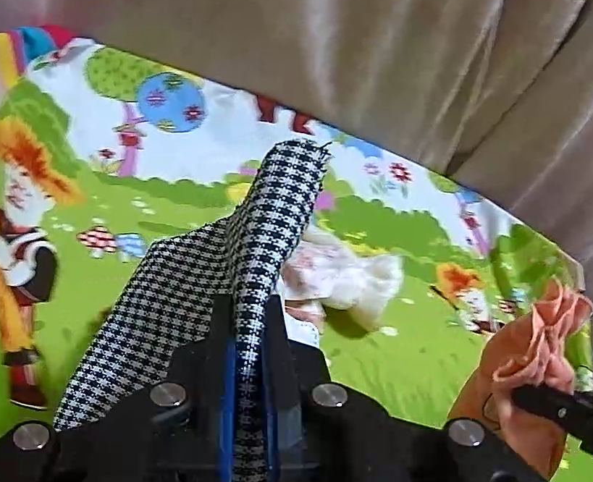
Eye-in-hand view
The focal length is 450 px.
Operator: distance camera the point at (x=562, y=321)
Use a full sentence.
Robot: The distance between the lens and the point at (x=562, y=321) is 0.233 m.
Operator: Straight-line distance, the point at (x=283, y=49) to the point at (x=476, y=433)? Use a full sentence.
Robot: The Euclidean distance from the point at (x=283, y=49) to the point at (x=476, y=433) measures 0.576 m.
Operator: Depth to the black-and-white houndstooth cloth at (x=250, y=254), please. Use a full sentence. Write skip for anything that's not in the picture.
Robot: The z-distance from the camera to the black-and-white houndstooth cloth at (x=250, y=254) is 0.115 m.
